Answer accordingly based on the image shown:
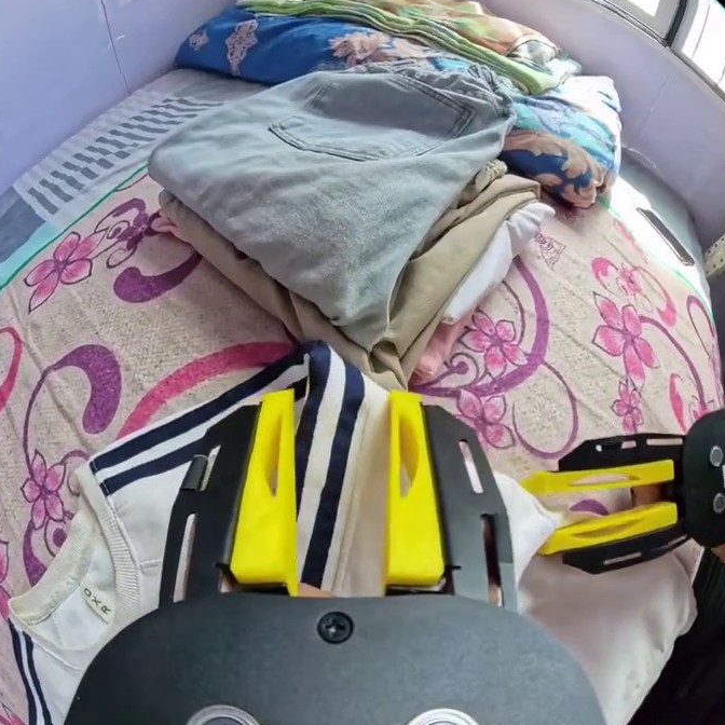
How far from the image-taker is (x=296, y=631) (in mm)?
40

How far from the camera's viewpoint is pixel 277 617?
4.1 cm

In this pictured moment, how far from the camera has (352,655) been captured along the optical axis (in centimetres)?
3.6

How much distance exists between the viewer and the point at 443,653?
0.037 meters

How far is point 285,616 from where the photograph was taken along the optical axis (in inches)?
1.65

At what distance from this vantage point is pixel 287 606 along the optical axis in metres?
0.044

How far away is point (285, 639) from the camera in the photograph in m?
0.038

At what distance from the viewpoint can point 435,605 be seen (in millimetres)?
45

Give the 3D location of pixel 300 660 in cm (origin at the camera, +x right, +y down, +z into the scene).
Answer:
(-1.0, 5.1, 3.5)

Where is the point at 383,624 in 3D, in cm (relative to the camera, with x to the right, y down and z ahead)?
(0.5, 4.7, 4.2)

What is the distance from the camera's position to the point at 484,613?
0.142 ft
